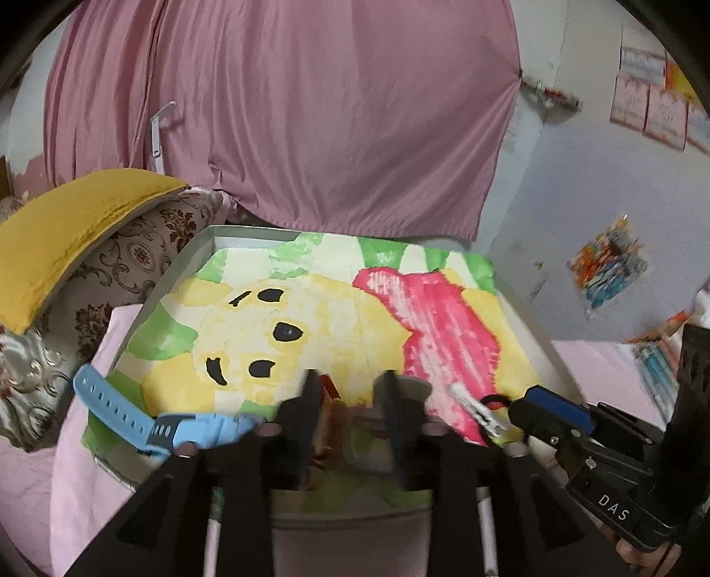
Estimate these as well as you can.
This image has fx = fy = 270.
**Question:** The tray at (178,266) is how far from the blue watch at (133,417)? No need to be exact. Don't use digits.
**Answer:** Sixteen centimetres

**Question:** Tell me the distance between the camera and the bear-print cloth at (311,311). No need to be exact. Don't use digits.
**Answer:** Twenty-five centimetres

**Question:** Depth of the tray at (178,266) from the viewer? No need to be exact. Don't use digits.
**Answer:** Twenty-three centimetres

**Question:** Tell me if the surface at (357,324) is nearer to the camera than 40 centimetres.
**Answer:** Yes

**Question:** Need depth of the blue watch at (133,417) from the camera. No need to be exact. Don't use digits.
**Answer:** Eleven centimetres

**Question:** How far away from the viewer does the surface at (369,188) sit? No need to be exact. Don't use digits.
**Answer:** One hundred twenty-seven centimetres

